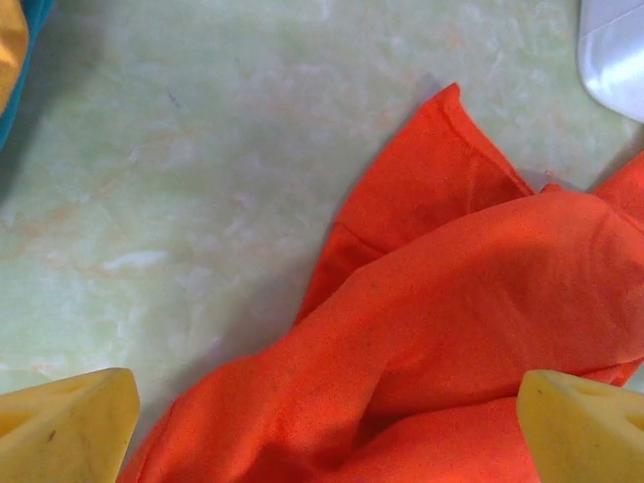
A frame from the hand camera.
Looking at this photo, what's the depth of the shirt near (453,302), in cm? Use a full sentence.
The shirt near (453,302) has a depth from the camera of 24.2 cm.
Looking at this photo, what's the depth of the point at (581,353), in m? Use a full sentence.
In this image, the depth of the point at (581,353) is roughly 0.289 m.
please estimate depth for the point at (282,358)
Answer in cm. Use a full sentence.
Looking through the camera, the point at (282,358) is about 19.5 cm away.
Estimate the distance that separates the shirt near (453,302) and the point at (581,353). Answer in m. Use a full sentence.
distance from the shirt near (453,302) to the point at (581,353) is roughly 0.128 m
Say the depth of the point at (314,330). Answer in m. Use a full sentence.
Seen from the camera, the point at (314,330) lies at a depth of 0.201 m.
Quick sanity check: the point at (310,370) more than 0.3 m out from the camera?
Nope
